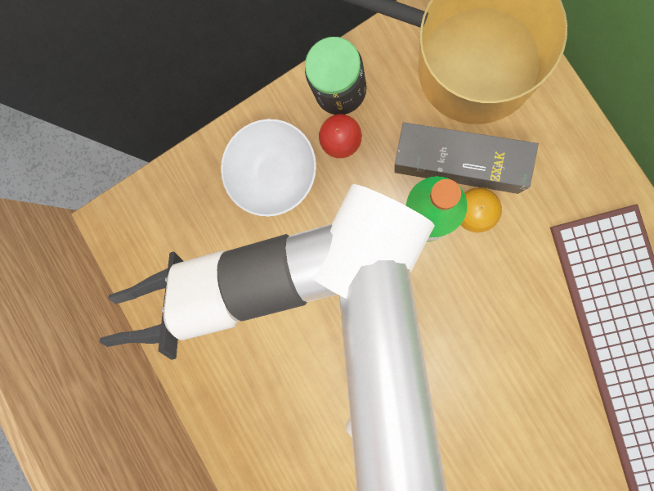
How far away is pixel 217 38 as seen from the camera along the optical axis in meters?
1.082

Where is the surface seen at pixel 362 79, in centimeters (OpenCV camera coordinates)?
(5.5, -25.4, 73.6)

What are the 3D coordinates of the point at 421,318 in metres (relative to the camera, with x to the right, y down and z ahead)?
(0.155, 0.120, 0.788)

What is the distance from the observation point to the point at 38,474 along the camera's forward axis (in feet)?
1.778

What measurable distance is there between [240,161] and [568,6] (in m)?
0.739

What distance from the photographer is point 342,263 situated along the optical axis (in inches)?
15.88

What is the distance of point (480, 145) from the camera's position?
714 millimetres

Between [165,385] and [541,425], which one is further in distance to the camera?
[165,385]

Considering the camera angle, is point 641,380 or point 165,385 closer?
point 641,380

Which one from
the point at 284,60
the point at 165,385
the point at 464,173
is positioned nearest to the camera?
the point at 464,173

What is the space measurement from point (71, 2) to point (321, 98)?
0.449m

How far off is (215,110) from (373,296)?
1143mm

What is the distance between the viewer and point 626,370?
2.382 feet

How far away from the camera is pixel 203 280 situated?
1.481 ft

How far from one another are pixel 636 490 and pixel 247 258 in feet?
2.320

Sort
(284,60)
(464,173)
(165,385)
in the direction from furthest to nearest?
(284,60) → (165,385) → (464,173)

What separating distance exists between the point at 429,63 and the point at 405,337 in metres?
0.574

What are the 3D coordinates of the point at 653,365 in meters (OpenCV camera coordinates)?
(0.491, 0.180, 0.721)

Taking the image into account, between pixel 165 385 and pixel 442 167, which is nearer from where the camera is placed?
pixel 442 167

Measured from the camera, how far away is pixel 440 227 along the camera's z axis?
586 millimetres

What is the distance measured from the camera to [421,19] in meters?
0.690

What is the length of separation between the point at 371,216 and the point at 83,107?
2.990 ft

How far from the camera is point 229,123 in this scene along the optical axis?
2.772 feet
